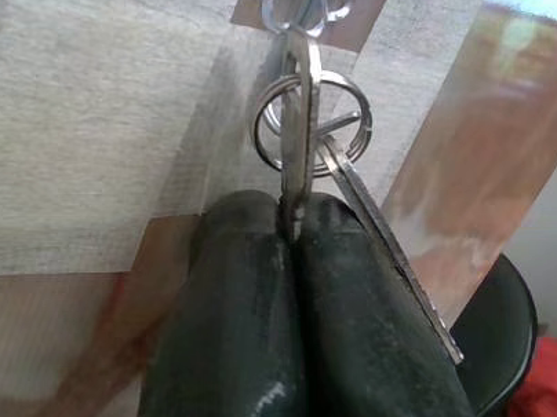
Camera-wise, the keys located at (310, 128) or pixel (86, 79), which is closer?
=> Going with pixel (86, 79).
